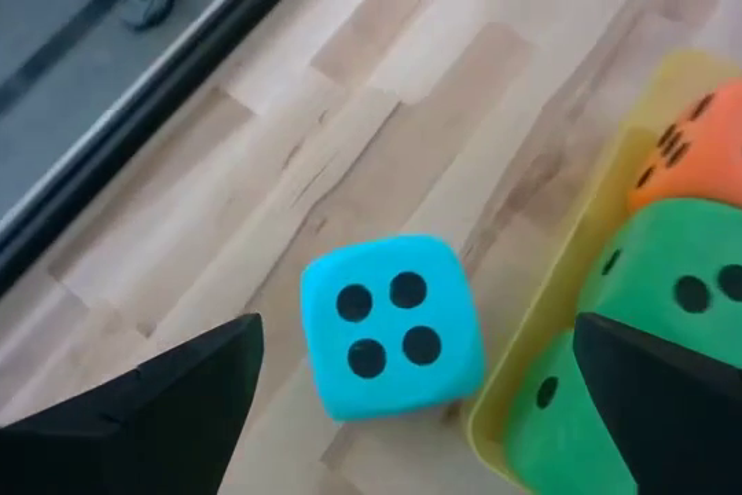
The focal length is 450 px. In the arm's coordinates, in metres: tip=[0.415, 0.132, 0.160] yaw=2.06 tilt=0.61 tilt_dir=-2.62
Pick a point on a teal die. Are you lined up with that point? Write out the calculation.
Teal die: at (390, 316)
Spot straight below the gripper: (409, 349)
Error right in the picture: about -0.008 m
Error up in the picture: about 0.015 m
Picture right, in the arm's axes = (cos(yaw), sin(yaw)) = (cos(2.06), sin(2.06)) = (-0.470, 0.883)
Picture up, in the arm's axes = (-sin(yaw), cos(yaw)) = (-0.883, -0.470)
Move = error right * picture right + error up * picture up = -0.008 * (-0.470, 0.883) + 0.015 * (-0.883, -0.470) = (-0.009, -0.014) m
New position = tip + move = (0.415, 0.132) + (-0.009, -0.014) = (0.406, 0.118) m
Distance to move = sqrt((-0.009)^2 + (-0.014)^2) = 0.017 m
Lined up (within 0.02 m)? 0.017 < 0.02, so yes
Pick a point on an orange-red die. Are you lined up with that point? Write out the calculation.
Orange-red die: at (731, 157)
Spot straight below the gripper: (409, 349)
Error right in the picture: about 0.158 m
Error up in the picture: about 0.089 m
Picture right, in the arm's axes = (cos(yaw), sin(yaw)) = (cos(2.06), sin(2.06)) = (-0.470, 0.883)
Picture up, in the arm's axes = (-sin(yaw), cos(yaw)) = (-0.883, -0.470)
Move = error right * picture right + error up * picture up = 0.158 * (-0.470, 0.883) + 0.089 * (-0.883, -0.470) = (-0.153, 0.098) m
New position = tip + move = (0.415, 0.132) + (-0.153, 0.098) = (0.262, 0.230) m
Distance to move = sqrt((-0.153)^2 + 0.098^2) = 0.182 m
Lined up (within 0.02 m)? 0.182 >= 0.02, so no
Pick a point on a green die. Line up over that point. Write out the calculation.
Green die: at (701, 275)
Spot straight below the gripper: (409, 349)
Error right in the picture: about 0.132 m
Error up in the picture: about 0.031 m
Picture right, in the arm's axes = (cos(yaw), sin(yaw)) = (cos(2.06), sin(2.06)) = (-0.470, 0.883)
Picture up, in the arm's axes = (-sin(yaw), cos(yaw)) = (-0.883, -0.470)
Move = error right * picture right + error up * picture up = 0.132 * (-0.470, 0.883) + 0.031 * (-0.883, -0.470) = (-0.089, 0.102) m
New position = tip + move = (0.415, 0.132) + (-0.089, 0.102) = (0.326, 0.234) m
Distance to move = sqrt((-0.089)^2 + 0.102^2) = 0.135 m
Lined up to begin with (within 0.02 m)? 0.135 >= 0.02, so no
